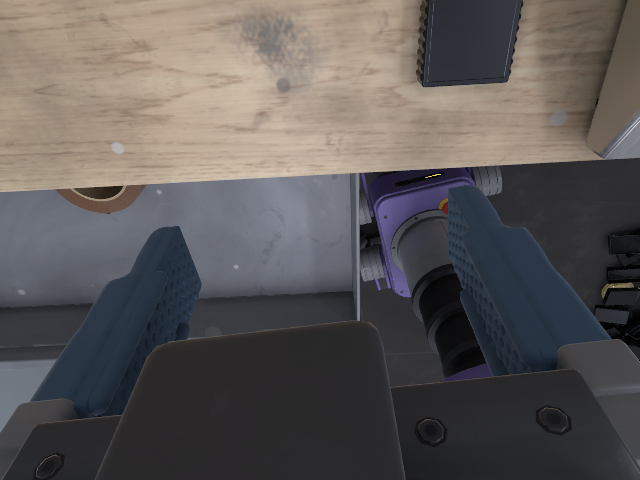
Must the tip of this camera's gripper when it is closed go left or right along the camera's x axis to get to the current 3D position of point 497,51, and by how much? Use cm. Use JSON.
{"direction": "right", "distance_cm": 13.4}

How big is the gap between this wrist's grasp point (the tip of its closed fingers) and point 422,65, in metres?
0.230

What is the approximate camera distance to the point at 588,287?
1618mm

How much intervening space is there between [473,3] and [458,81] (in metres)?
0.053

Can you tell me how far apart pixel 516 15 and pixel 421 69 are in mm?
73

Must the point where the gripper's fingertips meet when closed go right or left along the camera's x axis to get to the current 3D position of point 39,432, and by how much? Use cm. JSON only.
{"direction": "left", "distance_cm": 4.8}

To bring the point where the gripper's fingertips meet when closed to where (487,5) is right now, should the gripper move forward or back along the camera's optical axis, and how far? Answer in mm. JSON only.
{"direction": "forward", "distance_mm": 147}

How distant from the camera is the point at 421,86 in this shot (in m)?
0.356

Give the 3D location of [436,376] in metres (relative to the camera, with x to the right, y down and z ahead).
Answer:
(0.513, 0.602, 1.895)

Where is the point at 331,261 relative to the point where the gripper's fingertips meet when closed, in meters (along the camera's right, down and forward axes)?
(0.019, 0.032, 0.486)

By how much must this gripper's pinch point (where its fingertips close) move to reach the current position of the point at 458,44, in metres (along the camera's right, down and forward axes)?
(0.104, -0.145, 0.161)

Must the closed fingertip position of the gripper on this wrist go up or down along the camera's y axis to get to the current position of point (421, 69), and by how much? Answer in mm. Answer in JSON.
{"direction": "up", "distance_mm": 131}

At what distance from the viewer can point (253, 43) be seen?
33.7 cm

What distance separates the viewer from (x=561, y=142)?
383 mm

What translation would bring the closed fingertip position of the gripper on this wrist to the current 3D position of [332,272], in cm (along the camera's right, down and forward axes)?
(2.0, 5.0, 49.7)

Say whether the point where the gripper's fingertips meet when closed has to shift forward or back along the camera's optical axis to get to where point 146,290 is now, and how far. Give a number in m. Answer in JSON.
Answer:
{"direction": "back", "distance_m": 0.034}

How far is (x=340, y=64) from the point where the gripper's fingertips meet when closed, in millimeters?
235

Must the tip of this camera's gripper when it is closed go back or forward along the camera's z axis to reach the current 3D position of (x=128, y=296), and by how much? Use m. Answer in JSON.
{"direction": "back", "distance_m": 0.037}

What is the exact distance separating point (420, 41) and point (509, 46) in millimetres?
65

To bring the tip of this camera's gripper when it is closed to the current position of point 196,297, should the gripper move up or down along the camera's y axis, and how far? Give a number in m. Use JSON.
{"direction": "down", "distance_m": 0.022}
